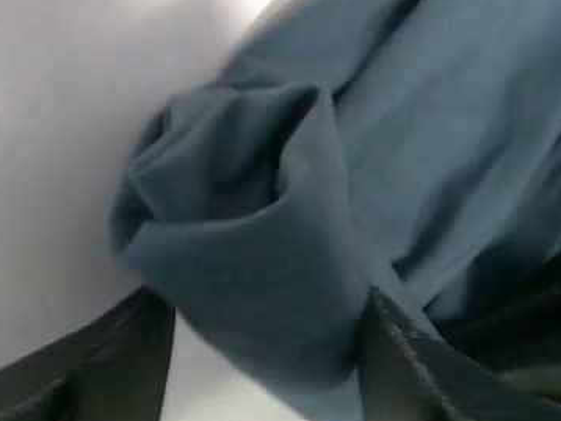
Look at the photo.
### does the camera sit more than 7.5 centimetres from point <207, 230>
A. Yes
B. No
A

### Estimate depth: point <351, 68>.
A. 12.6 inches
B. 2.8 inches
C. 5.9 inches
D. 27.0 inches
C

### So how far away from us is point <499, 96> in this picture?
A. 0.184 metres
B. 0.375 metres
A

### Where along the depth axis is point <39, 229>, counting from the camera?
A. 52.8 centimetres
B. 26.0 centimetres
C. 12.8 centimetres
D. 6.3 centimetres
C

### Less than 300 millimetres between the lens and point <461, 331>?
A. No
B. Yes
B

